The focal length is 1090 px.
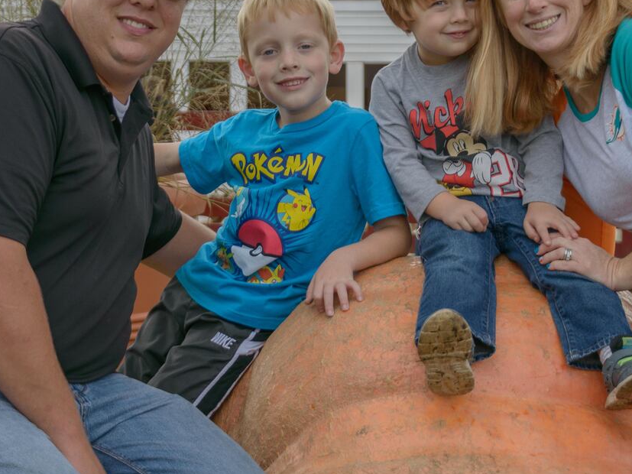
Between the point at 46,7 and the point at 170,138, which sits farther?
the point at 170,138

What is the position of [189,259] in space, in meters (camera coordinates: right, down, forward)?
(-0.40, 0.07, 3.44)

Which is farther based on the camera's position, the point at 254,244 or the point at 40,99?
the point at 254,244

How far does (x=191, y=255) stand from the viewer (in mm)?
3443

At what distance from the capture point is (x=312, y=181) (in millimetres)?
3183

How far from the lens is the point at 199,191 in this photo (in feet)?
11.6

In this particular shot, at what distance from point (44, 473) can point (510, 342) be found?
113 centimetres

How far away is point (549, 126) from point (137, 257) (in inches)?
46.5

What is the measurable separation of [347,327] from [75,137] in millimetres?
825

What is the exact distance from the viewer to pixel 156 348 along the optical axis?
338 cm

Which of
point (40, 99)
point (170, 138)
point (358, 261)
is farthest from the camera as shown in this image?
point (170, 138)

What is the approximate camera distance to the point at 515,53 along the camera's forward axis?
2978 millimetres

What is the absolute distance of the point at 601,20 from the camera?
2.75 m

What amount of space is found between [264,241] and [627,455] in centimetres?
121

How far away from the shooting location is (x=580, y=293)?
2.68 meters

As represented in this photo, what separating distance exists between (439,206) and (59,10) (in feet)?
3.61

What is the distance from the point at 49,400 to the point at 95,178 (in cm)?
54

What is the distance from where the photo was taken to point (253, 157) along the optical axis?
3.30 meters

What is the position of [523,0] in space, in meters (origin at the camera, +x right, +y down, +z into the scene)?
(0.54, -0.61, 2.81)

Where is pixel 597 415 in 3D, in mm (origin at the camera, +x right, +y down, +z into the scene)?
(662, 419, 2554)

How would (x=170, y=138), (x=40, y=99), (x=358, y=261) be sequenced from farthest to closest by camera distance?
1. (x=170, y=138)
2. (x=358, y=261)
3. (x=40, y=99)

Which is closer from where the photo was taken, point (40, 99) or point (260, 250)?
point (40, 99)

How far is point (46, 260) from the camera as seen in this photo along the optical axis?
2.60 metres
